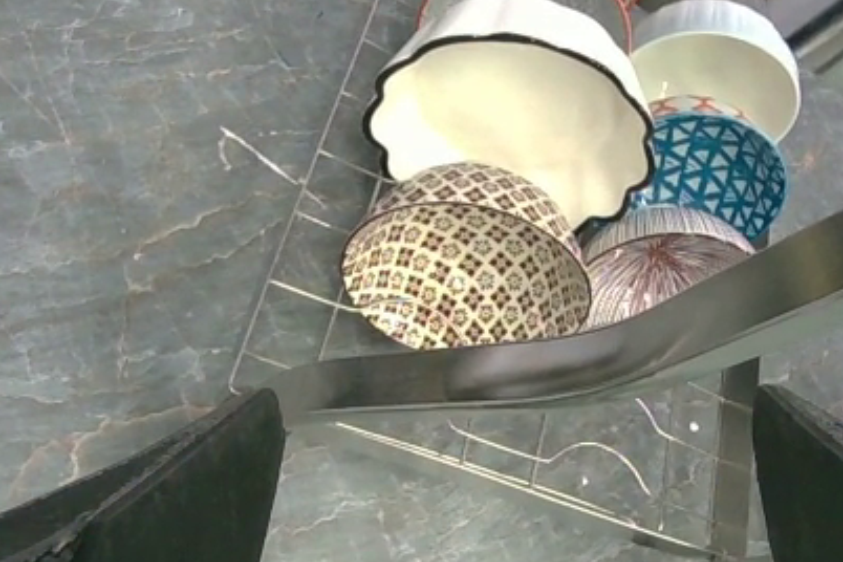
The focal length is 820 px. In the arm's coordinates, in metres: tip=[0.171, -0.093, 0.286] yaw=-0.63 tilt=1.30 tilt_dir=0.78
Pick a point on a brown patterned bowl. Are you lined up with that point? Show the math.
Brown patterned bowl: pixel (437, 273)
Going straight down, the gripper lands at: (215, 536)
Error right in the image ≈ 0.084 m
Error up in the image ≈ 0.129 m
Image right, in the arm's axes = (cos(yaw), sin(yaw)) = (cos(-0.63), sin(-0.63)) = (0.808, -0.589)
Image up, in the arm's axes = (-sin(yaw), cos(yaw)) = (0.589, 0.808)
Move = error right × image right + error up × image up = 0.084 × (0.808, -0.589) + 0.129 × (0.589, 0.808) = (0.144, 0.055) m
Target = tip + move = (0.171, -0.093) + (0.144, 0.055) = (0.315, -0.038) m
Length of the move = √(0.144² + 0.055²) = 0.154 m
Lined up (within 0.02 m)? 0.154 ≥ 0.02, so no
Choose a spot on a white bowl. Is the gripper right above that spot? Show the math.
White bowl: pixel (516, 84)
Going straight down, the gripper lands at: (215, 536)
Error right in the image ≈ 0.092 m
Error up in the image ≈ 0.205 m
Image right, in the arm's axes = (cos(yaw), sin(yaw)) = (cos(-0.63), sin(-0.63)) = (0.808, -0.589)
Image up, in the arm's axes = (-sin(yaw), cos(yaw)) = (0.589, 0.808)
Move = error right × image right + error up × image up = 0.092 × (0.808, -0.589) + 0.205 × (0.589, 0.808) = (0.195, 0.111) m
Target = tip + move = (0.171, -0.093) + (0.195, 0.111) = (0.366, 0.018) m
Length of the move = √(0.195² + 0.111²) = 0.224 m
Lined up (within 0.02 m)? 0.224 ≥ 0.02, so no
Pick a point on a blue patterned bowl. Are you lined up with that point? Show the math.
Blue patterned bowl: pixel (720, 168)
Going straight down, the gripper lands at: (215, 536)
Error right in the image ≈ 0.223 m
Error up in the image ≈ 0.198 m
Image right, in the arm's axes = (cos(yaw), sin(yaw)) = (cos(-0.63), sin(-0.63)) = (0.808, -0.589)
Image up, in the arm's axes = (-sin(yaw), cos(yaw)) = (0.589, 0.808)
Move = error right × image right + error up × image up = 0.223 × (0.808, -0.589) + 0.198 × (0.589, 0.808) = (0.297, 0.029) m
Target = tip + move = (0.171, -0.093) + (0.297, 0.029) = (0.468, -0.064) m
Length of the move = √(0.297² + 0.029²) = 0.298 m
Lined up (within 0.02 m)? 0.298 ≥ 0.02, so no
